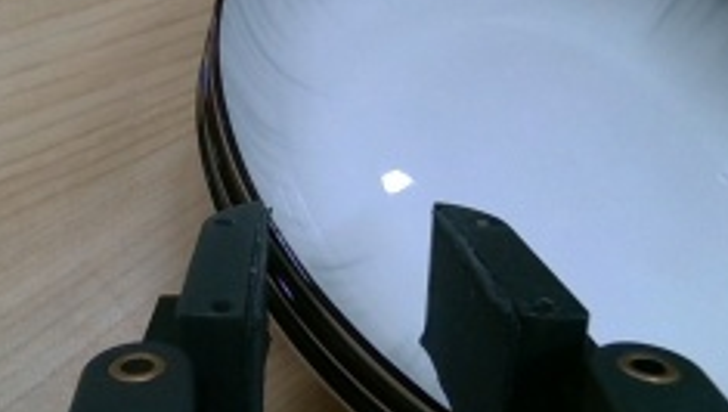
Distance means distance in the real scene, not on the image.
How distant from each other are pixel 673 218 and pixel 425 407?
0.403 feet

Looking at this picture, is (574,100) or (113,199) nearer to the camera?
(113,199)

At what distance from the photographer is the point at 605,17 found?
0.211 m

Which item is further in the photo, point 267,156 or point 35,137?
point 35,137

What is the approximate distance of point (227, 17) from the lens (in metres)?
0.123

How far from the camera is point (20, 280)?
136 mm

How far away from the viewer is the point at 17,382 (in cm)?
12.4

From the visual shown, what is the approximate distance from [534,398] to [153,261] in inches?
3.94

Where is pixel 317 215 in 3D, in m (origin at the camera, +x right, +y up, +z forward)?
(-0.010, -0.002, 0.137)

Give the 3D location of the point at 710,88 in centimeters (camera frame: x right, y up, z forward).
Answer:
(10.0, 3.4, 20.8)

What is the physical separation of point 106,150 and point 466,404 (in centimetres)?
11.6

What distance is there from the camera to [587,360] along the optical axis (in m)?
0.072

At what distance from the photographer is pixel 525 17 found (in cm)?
20.4

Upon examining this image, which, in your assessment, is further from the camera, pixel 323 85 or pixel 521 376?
pixel 323 85

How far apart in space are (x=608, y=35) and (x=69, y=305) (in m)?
0.170

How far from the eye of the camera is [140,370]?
0.214 feet

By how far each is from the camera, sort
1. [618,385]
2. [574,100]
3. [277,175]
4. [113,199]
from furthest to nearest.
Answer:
[574,100], [113,199], [277,175], [618,385]

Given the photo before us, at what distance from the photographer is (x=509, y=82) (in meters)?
0.192

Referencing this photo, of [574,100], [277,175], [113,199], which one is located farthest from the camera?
[574,100]

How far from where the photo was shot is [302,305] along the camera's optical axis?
9.3 centimetres

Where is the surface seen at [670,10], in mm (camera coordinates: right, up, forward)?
(90, 58, 211)

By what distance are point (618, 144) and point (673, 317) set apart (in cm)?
5.2
